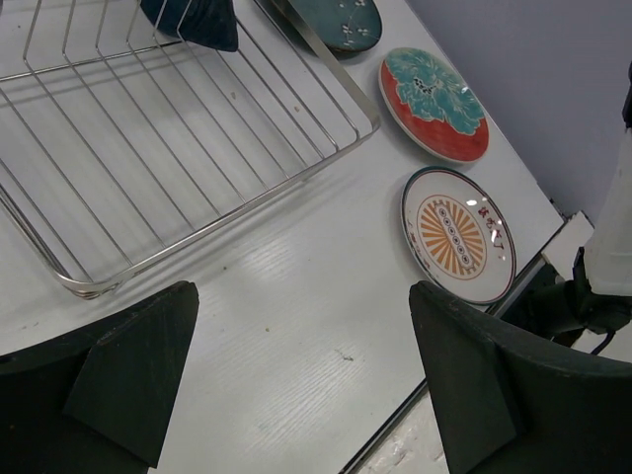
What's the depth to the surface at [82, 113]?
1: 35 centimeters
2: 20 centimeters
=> 1
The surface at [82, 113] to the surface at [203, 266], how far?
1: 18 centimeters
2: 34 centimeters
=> 1
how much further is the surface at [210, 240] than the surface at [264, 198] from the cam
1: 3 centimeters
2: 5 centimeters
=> 2
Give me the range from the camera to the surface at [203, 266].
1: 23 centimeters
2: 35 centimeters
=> 2
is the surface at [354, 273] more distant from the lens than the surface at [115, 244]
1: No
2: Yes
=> 2
